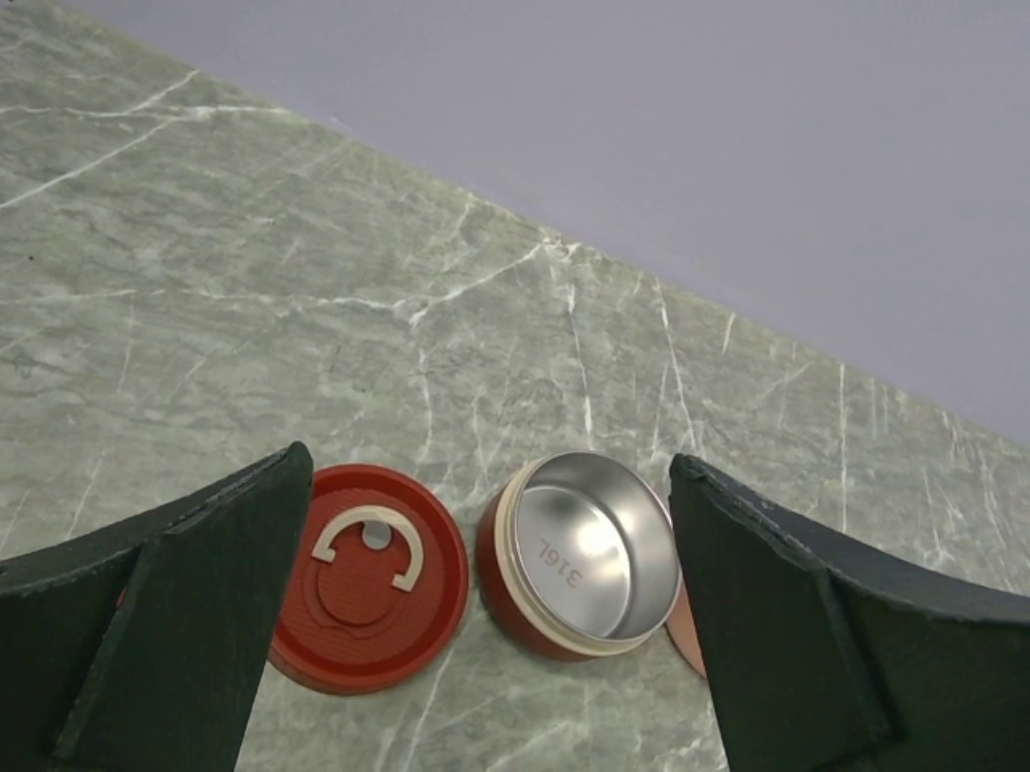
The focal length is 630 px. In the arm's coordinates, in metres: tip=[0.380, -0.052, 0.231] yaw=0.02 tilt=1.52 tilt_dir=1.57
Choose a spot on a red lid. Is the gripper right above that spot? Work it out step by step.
Red lid: pixel (377, 591)
Where the gripper would land: (307, 653)
Error right in the picture ≈ 0.028 m
Error up in the picture ≈ 0.033 m
Picture right, in the arm's axes = (cos(yaw), sin(yaw)) = (cos(0.02), sin(0.02)) = (1.000, 0.020)
Picture up, in the arm's axes = (-sin(yaw), cos(yaw)) = (-0.020, 1.000)
Move = error right × picture right + error up × picture up = 0.028 × (1.000, 0.020) + 0.033 × (-0.020, 1.000) = (0.027, 0.034) m
Target = tip + move = (0.380, -0.052) + (0.027, 0.034) = (0.407, -0.018) m
Distance to move = √(0.027² + 0.034²) = 0.043 m
Lined up (within 0.02 m)? 0.043 ≥ 0.02, so no
